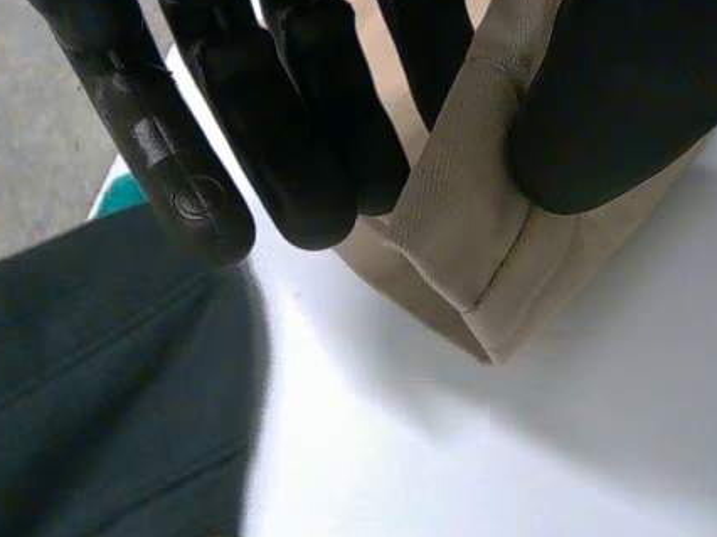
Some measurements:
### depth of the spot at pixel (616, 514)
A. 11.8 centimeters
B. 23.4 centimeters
A

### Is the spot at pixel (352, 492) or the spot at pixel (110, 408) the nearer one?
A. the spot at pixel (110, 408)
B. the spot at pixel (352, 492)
B

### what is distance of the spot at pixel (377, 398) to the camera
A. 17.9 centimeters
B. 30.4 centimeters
A

